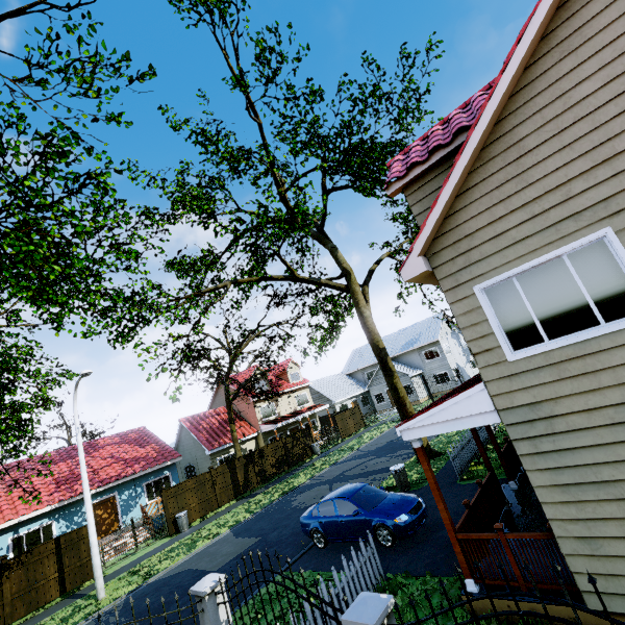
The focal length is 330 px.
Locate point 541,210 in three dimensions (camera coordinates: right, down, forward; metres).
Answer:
(3.65, -1.63, 5.29)

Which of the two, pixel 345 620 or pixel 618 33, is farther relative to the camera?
pixel 618 33

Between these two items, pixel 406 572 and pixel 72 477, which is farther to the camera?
pixel 72 477

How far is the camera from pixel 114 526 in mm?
21410

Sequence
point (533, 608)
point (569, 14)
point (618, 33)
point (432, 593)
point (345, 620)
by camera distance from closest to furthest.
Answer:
point (345, 620), point (618, 33), point (569, 14), point (533, 608), point (432, 593)

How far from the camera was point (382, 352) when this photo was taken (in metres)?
17.8

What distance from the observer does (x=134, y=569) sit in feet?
51.6

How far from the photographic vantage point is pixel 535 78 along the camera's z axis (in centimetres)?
528

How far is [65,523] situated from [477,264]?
2599 centimetres

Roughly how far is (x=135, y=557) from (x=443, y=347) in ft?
115

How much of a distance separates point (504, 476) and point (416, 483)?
380 cm

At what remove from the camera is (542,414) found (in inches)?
211

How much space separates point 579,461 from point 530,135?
5147mm

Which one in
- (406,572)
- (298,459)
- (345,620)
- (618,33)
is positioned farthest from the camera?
(298,459)

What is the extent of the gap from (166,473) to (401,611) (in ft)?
73.8

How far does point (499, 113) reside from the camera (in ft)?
18.3

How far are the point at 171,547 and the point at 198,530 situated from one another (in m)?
1.53

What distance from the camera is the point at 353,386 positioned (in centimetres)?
4519

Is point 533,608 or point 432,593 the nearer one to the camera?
point 533,608

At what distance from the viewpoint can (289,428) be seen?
33.6 m

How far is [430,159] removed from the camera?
21.9 ft

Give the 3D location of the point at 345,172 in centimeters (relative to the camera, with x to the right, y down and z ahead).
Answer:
(193, -818, 1926)

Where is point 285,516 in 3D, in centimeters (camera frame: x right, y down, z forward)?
(-127, 980, 1624)
